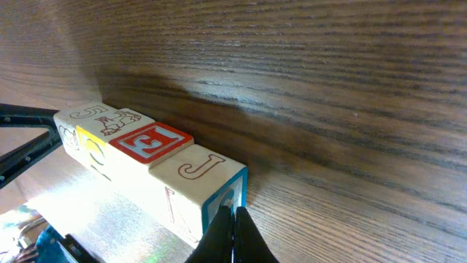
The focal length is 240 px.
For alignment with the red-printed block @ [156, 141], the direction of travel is left.
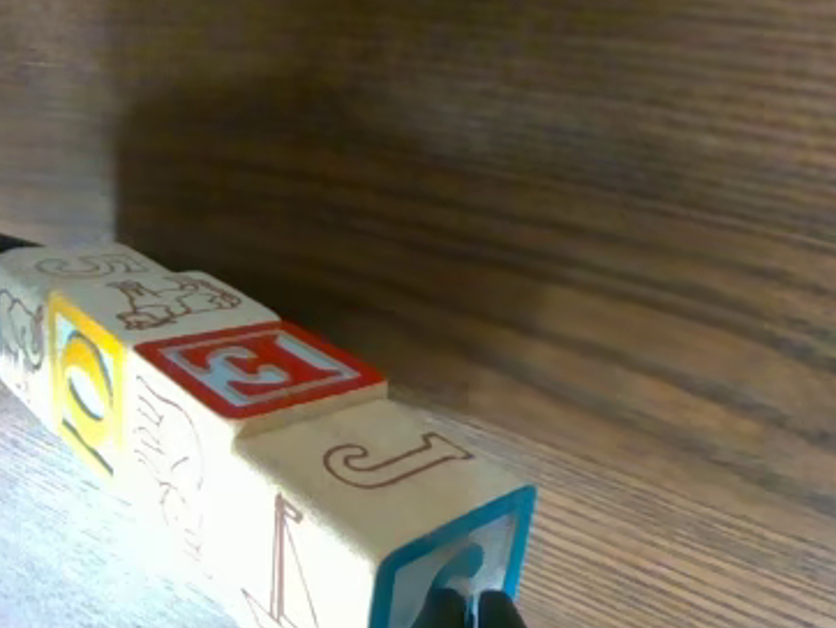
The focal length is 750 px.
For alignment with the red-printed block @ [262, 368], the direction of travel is left.
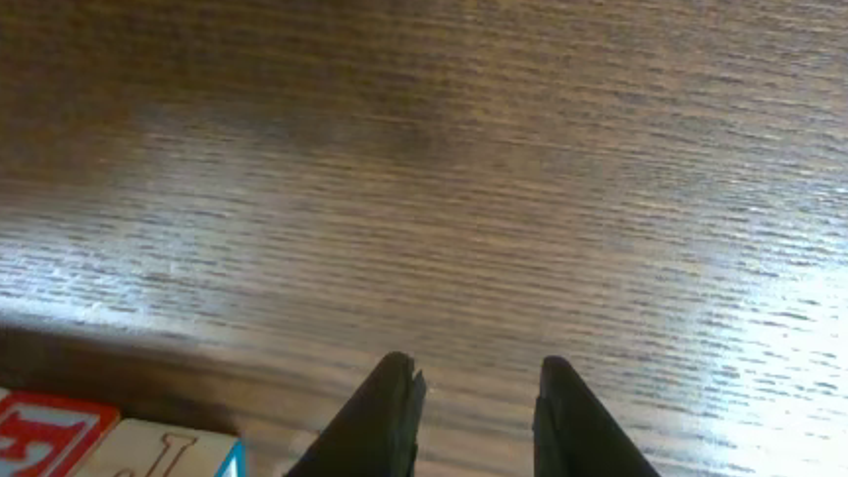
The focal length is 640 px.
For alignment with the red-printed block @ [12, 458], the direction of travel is left.
